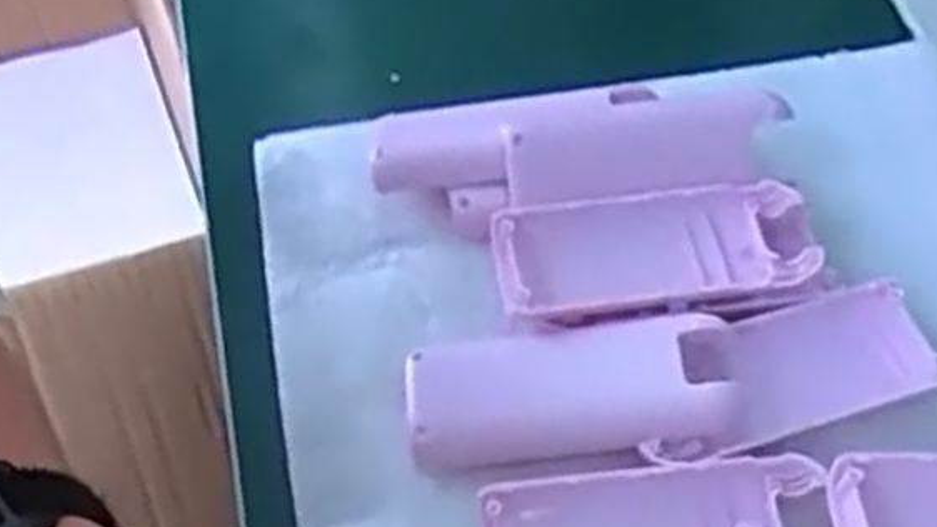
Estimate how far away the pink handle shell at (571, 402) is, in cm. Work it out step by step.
Opposite edges: (407, 424), (734, 381)
Real size ≈ 10.5 cm
Apparent size = √((734 − 407)² + (424 − 381)²) = 330 px
Focal length ≈ 1250 px
Depth = focal length × real size ÷ apparent size = 1250 × 10.5 ÷ 330 = 39.8 cm
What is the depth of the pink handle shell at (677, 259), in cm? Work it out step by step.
Opposite edges: (495, 271), (813, 236)
Real size ≈ 10.6 cm
Apparent size = √((813 − 495)² + (271 − 236)²) = 320 px
Depth = focal length × real size ÷ apparent size = 1250 × 10.6 ÷ 320 = 41.4 cm
